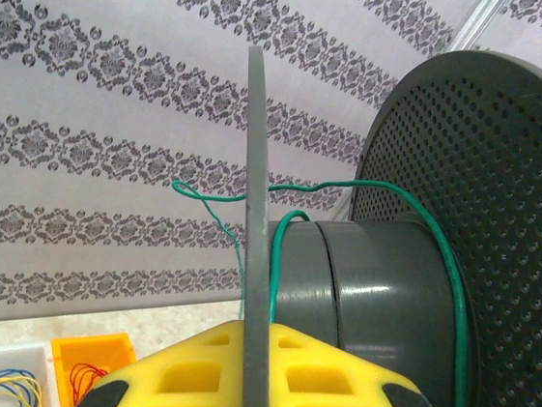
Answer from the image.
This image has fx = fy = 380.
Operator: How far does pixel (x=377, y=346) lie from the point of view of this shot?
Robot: 11.4 centimetres
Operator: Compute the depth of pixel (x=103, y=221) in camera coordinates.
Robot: 61.6 centimetres
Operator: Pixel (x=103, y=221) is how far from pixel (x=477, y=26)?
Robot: 82.5 centimetres
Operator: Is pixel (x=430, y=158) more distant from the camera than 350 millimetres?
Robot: no
